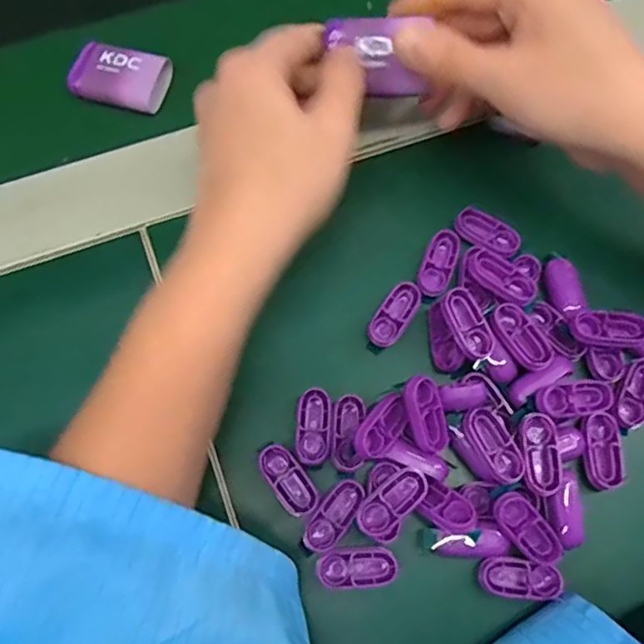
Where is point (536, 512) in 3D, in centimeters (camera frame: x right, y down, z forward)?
(9.0, 8.0, 24.8)

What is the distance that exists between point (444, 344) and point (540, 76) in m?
0.121

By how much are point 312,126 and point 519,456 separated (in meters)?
0.162

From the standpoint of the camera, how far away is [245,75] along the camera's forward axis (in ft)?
0.780

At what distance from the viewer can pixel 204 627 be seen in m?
0.194

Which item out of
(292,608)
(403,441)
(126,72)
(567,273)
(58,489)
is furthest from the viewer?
(126,72)

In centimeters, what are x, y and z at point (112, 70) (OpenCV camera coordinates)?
(-11.6, -14.0, 32.9)

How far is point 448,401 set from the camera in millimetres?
260

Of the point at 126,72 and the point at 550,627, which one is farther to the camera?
the point at 126,72

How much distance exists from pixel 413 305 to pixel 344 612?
0.471ft

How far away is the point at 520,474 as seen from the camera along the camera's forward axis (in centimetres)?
25.3

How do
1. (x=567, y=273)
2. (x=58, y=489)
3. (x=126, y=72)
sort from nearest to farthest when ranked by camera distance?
(x=58, y=489), (x=567, y=273), (x=126, y=72)

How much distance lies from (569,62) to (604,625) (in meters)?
0.215

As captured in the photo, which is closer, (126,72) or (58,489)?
(58,489)

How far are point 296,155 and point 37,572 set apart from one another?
0.544 feet

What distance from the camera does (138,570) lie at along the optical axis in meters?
0.190

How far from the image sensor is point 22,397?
39.9 cm

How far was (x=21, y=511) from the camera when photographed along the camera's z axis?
0.185 m

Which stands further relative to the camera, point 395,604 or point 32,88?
point 32,88

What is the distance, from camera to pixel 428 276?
0.964 feet

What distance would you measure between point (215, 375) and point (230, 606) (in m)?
0.080

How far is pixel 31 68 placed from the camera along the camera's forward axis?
34.3 cm

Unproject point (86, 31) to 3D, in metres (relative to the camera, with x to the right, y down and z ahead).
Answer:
(-0.139, -0.172, 0.349)
